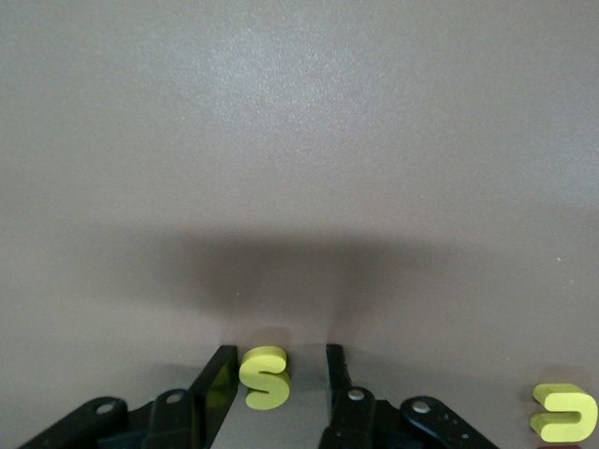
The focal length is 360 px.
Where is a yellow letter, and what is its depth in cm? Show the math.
Position in the image: (265, 378)
Endpoints: (259, 347), (269, 408)
Span in the image = √((269 - 259)² + (408 - 347)²) = 62 px
Actual span ≈ 2.6 cm
Distance = focal length × actual span / span in the image = 360 × 2.6 / 62 = 15.1 cm
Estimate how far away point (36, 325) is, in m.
0.147
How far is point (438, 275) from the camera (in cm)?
14.9
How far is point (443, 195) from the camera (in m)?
0.144
